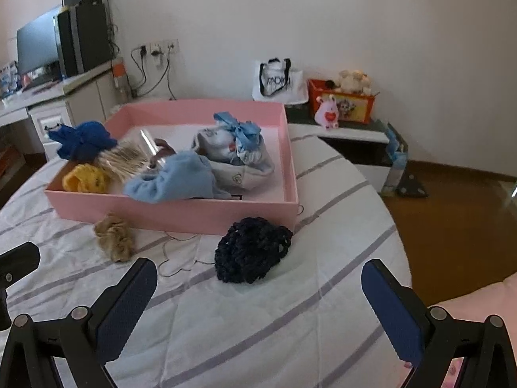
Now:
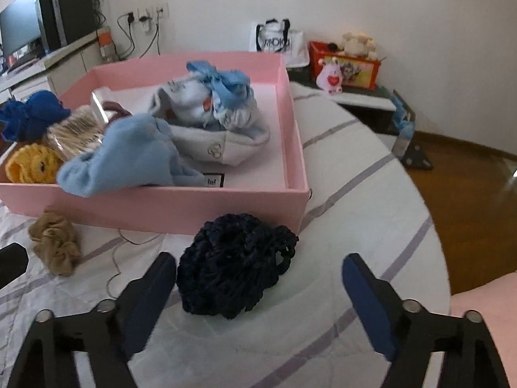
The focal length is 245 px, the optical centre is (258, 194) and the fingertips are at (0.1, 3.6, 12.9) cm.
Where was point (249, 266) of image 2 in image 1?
[261, 248]
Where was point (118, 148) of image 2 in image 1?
[179, 172]
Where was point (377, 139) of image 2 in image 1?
[356, 171]
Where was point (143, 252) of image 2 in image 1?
[186, 245]
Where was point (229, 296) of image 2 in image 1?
[249, 266]
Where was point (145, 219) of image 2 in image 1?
[188, 223]
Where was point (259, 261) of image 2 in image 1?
[268, 245]
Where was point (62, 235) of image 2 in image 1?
[123, 232]
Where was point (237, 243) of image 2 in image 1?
[255, 234]
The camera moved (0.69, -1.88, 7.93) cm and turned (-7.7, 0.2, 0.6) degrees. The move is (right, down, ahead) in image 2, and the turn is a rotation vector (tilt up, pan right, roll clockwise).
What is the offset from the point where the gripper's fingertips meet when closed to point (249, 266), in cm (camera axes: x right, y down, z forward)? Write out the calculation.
Same point in image 1: (261, 248)
Lens distortion: small
Without the rotation = (261, 248) rotated by (7.7, -0.2, -0.6) degrees = (260, 214)
Disparity in y = 214 - 266 = -52 px
Pixels from centre = 214 - 194 = 20 px
Depth = (focal length × move down - pixels from centre × move ahead) / disparity = (245 × (-1.88) - 20 × 7.93) / (-52) = (-460.6 - 158.6) / (-52) = -619.2 / (-52) = 11.9 cm
Right of the camera = (x - centre x) × depth / focal length = (249 - 258) × 11.9 / 245 = -0.4 cm
Down from the camera = (y - centre y) × depth / focal length = (266 - 194) × 11.9 / 245 = 3.5 cm
From the fingertips = (right, down, depth) - fingertips = (-0.4, 3.5, 11.9) - (0.1, 3.6, 12.9) = (-0.5, -0.1, -1.0) cm
Between the fingers? yes
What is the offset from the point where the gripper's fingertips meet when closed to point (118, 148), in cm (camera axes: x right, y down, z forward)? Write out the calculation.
Same point in image 1: (179, 172)
Lens distortion: too large to triangulate
Depth by eye ≈ 11.2 cm
Right of the camera ≈ -7.4 cm
Down from the camera ≈ -2.4 cm
From the fingertips = (right, down, depth) - fingertips = (-7.4, -2.4, 11.2) - (0.1, 3.6, 12.9) = (-7.5, -6.0, -1.7) cm
Between the fingers? no
